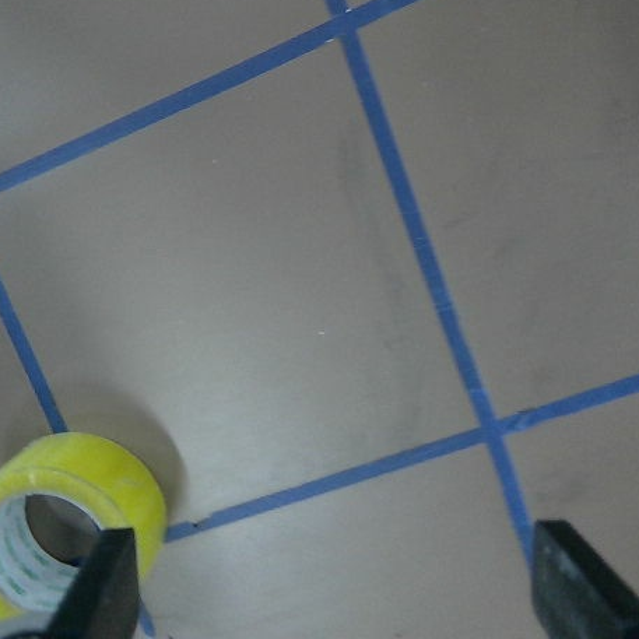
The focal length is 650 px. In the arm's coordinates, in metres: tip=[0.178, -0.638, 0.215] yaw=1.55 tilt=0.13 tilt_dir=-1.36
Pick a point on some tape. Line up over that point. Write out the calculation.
Tape: pixel (85, 470)
Where the gripper would land: (353, 359)
Gap right in the image ≈ -0.148 m
Gap up in the image ≈ -0.057 m
Image right, in the arm's axes = (cos(yaw), sin(yaw)) = (cos(1.55), sin(1.55)) = (0.021, 1.000)
Image up, in the arm's axes = (-sin(yaw), cos(yaw)) = (-1.000, 0.021)
Move = gap right × image right + gap up × image up = -0.148 × (0.021, 1.000) + (-0.057) × (-1.000, 0.021) = (0.054, -0.149) m
New position = tip + move = (0.178, -0.638) + (0.054, -0.149) = (0.232, -0.787) m
Length of the move = √(0.054² + (-0.149)²) = 0.158 m
Lined up before the move (within 0.02 m)? 0.158 ≥ 0.02, so no
